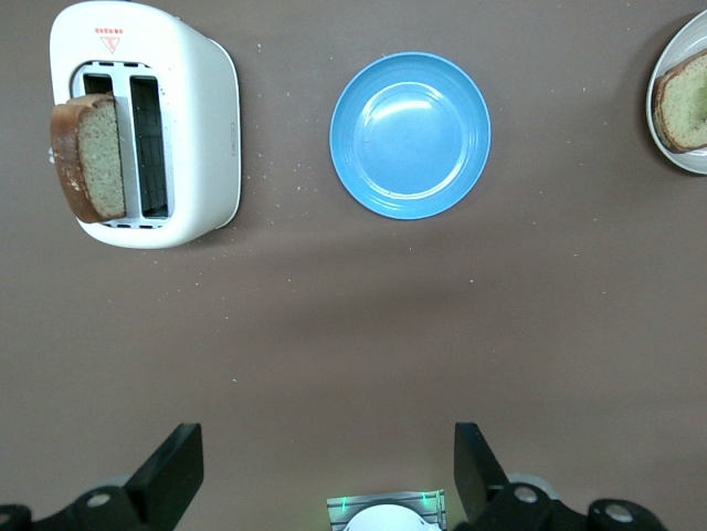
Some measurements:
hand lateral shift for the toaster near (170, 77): 157 mm left.
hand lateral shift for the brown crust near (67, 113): 218 mm left.
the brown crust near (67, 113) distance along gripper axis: 185 mm.
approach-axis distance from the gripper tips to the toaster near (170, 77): 236 mm.
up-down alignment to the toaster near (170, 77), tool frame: 215 mm up.
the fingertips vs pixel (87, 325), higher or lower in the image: Lower.
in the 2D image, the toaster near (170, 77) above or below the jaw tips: Above.
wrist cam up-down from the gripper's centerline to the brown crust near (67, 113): 170 mm up.
